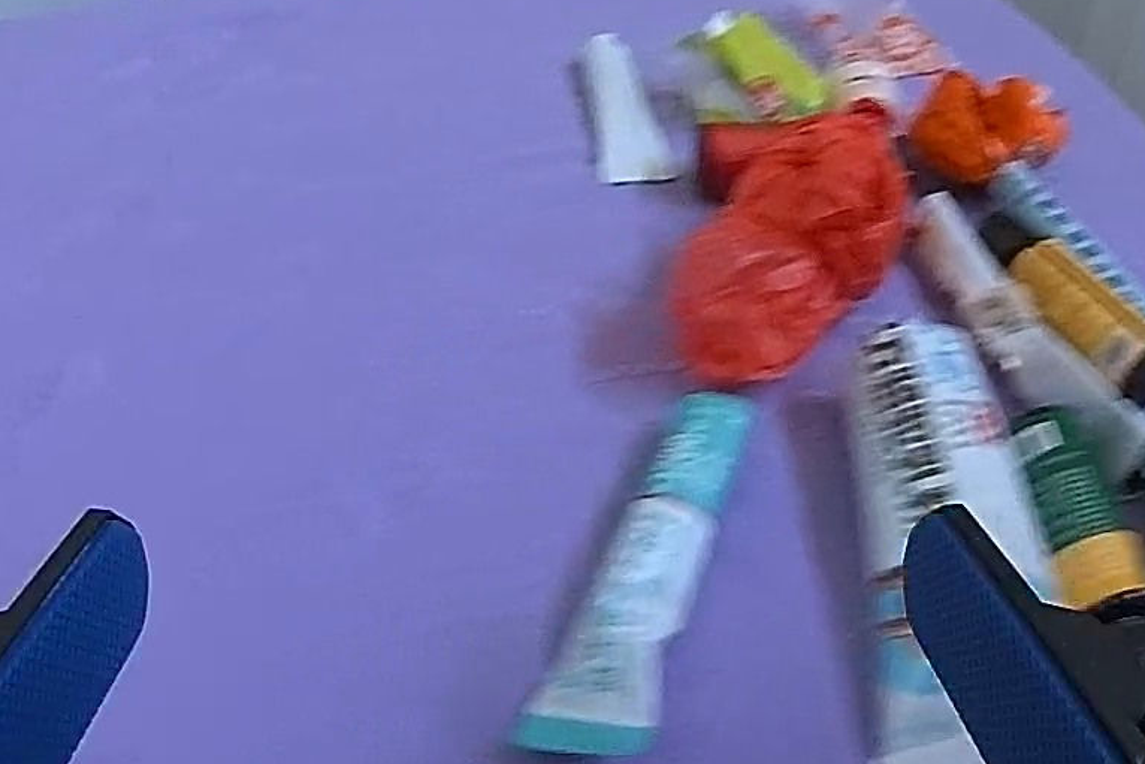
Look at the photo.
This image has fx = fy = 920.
Q1. After turning the image a quarter turn clockwise, would the larger white tube @ [943, 431] sit below or above the small white tube @ [627, 111]?
A1. Below

Q2. To start with the leftmost of the two items in the image, which should the arm pick up, the orange wrapper or the teal-and-white tube @ [639, 583]?
A2. The teal-and-white tube

Q3. Which image direction, right or left, takes a centred tool toward the red plastic bag @ [788, 253]?
A3. Right

Q4. If x runs from the photo's left edge rightward, is the teal-and-white tube @ [639, 583]'s x minus the orange wrapper's x negative?
A4. Yes

Q5. Looking from the bottom of the picture upward, is the small white tube @ [627, 111] seen later than the larger white tube @ [943, 431]?
A5. Yes

Q6. If your eyes travel up the frame, which of the small white tube @ [627, 111] or the green-and-yellow bottle @ [1079, 509] is the final one they meet?
A6. The small white tube

